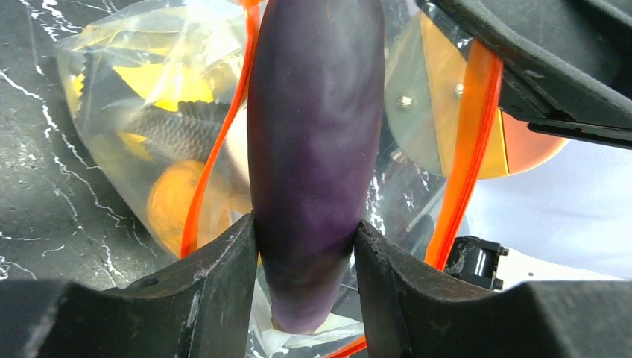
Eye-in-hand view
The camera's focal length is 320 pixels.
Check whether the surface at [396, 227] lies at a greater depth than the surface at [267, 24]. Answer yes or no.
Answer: Yes
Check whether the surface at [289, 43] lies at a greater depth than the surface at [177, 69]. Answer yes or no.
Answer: No
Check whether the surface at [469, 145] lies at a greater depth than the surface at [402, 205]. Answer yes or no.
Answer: No
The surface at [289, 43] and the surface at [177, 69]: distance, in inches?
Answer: 10.3
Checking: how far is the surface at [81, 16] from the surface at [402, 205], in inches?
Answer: 18.8
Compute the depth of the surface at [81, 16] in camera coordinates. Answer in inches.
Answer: 9.7
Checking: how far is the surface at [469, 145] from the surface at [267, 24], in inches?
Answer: 3.2
